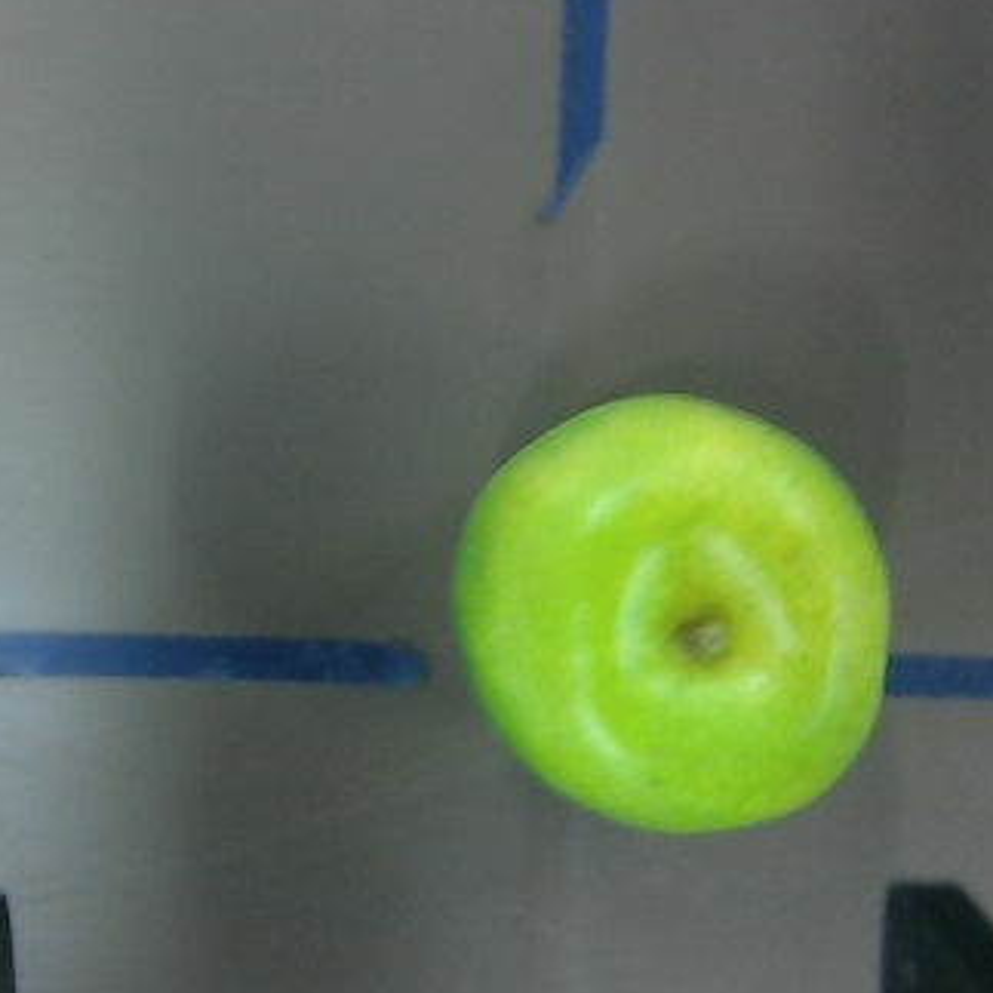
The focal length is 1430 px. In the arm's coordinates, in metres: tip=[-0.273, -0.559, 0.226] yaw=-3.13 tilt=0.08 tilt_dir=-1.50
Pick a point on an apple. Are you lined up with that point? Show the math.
Apple: pixel (671, 573)
Going straight down, the gripper lands at: (392, 633)
Offset right in the picture ≈ 0.050 m
Offset up in the picture ≈ 0.021 m
Picture right, in the arm's axes = (cos(yaw), sin(yaw)) = (cos(-3.13), sin(-3.13)) = (-1.000, -0.012)
Picture up, in the arm's axes = (-sin(yaw), cos(yaw)) = (0.012, -1.000)
Move = offset right × picture right + offset up × picture up = 0.050 × (-1.000, -0.012) + 0.021 × (0.012, -1.000) = (-0.050, -0.022) m
Target = tip + move = (-0.273, -0.559) + (-0.050, -0.022) = (-0.323, -0.581) m
Distance to move = √((-0.050)² + (-0.022)²) = 0.055 m
Lined up (within 0.02 m)? 0.055 ≥ 0.02, so no
